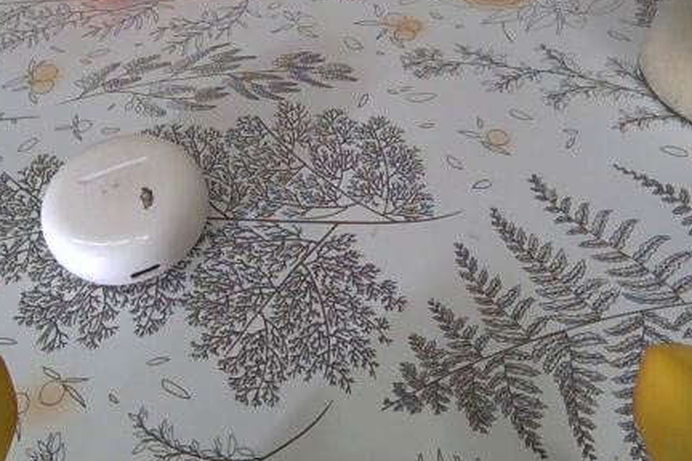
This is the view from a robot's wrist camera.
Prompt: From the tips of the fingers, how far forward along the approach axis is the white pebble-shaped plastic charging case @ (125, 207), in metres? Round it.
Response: 0.09 m

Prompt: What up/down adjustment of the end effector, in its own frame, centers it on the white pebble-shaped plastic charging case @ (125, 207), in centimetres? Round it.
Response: 2 cm down

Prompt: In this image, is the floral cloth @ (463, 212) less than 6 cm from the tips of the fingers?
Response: no

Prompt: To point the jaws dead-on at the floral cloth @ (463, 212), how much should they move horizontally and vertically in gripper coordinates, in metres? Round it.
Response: 0.05 m to the right and 0.03 m down

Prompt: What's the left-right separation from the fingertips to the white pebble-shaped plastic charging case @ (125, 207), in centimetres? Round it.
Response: 6 cm to the left

